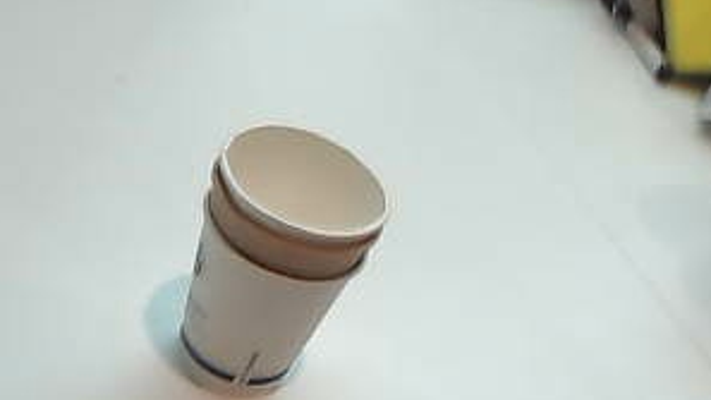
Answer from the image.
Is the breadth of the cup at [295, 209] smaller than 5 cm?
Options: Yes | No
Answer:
No
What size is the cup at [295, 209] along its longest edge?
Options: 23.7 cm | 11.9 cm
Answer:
11.9 cm
